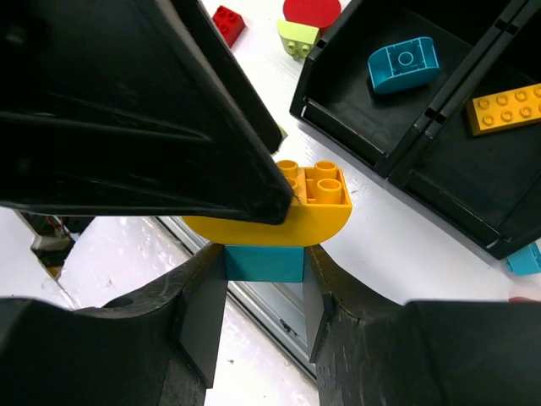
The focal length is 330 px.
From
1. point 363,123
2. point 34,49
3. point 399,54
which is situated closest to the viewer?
point 34,49

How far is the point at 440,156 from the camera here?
13.03 inches

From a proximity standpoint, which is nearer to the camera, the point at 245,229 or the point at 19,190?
the point at 19,190

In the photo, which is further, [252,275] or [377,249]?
[377,249]

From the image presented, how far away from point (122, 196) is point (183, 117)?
28mm

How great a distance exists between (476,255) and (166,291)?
0.323 m

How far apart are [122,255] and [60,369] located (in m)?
0.391

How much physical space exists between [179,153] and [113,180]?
20 mm

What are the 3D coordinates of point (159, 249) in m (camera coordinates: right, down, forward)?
(-0.138, 0.056, 0.384)

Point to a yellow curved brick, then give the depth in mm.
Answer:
[317, 216], 119 mm

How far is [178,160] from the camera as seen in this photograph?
0.306 ft

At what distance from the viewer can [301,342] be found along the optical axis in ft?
1.168

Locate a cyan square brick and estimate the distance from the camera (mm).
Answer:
[264,262], 132 mm

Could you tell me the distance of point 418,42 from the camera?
30.6 cm

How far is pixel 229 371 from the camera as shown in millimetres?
352

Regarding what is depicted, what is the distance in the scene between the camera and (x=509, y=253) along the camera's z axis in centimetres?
27.6

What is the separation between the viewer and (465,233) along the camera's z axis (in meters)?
0.294

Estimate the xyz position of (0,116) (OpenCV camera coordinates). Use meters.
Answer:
(-0.060, -0.018, 0.071)

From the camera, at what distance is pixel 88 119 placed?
0.262ft
